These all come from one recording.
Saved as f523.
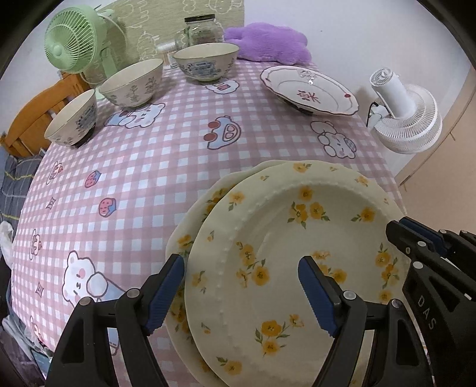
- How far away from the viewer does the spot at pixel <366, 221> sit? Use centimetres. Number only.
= 13.2
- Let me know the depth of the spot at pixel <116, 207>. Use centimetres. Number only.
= 17.6
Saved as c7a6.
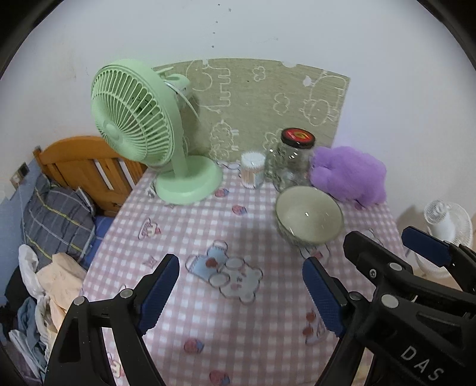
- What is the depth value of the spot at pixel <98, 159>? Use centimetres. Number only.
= 52.8
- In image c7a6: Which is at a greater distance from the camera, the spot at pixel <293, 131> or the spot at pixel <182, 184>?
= spot at pixel <182, 184>
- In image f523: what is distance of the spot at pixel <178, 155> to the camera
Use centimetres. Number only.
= 20.6
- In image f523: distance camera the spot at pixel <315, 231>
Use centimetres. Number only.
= 14.4
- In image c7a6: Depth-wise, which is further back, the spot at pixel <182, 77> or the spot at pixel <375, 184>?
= spot at pixel <375, 184>
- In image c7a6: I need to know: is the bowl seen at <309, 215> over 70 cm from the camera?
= no
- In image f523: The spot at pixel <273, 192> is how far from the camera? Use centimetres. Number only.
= 13.3
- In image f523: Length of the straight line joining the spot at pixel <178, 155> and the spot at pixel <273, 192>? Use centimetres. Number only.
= 13.2
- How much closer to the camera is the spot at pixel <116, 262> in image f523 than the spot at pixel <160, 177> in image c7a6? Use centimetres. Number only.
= 27.9
